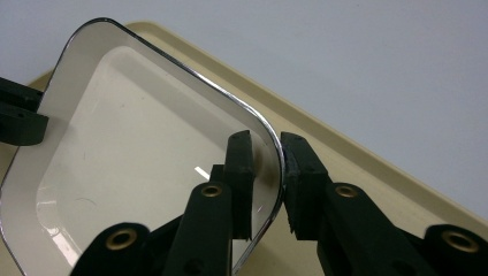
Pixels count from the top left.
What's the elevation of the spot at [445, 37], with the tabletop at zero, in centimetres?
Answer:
0.0 cm.
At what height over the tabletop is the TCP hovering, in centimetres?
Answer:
6.4 cm.
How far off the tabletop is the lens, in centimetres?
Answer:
16.4 cm.
